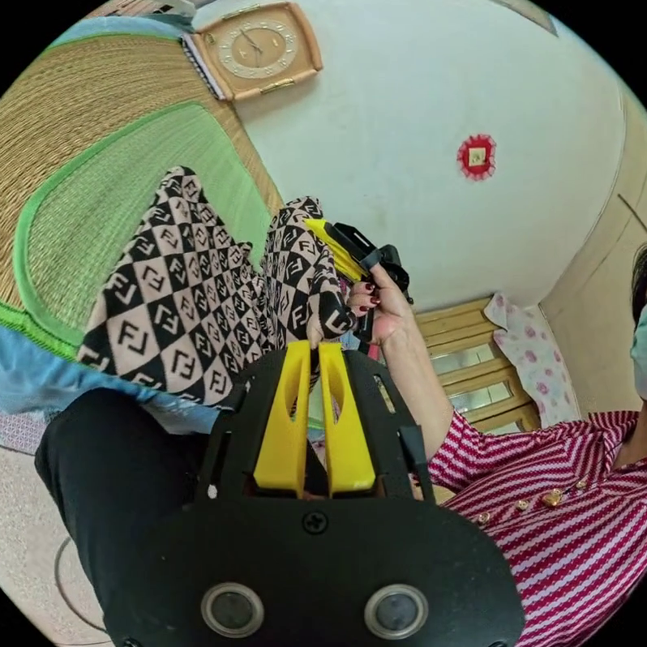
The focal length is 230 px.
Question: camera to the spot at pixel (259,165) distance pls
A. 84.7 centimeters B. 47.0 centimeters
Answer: A

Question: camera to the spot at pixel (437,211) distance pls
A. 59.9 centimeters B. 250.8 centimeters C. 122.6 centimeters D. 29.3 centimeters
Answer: C

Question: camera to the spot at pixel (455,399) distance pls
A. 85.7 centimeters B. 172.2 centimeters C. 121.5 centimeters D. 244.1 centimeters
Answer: B

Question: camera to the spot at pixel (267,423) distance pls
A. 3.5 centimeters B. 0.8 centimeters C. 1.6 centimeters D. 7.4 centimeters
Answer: D

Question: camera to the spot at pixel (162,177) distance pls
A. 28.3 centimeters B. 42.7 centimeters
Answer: A

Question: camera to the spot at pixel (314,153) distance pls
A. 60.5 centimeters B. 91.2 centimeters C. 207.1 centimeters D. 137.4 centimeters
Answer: B

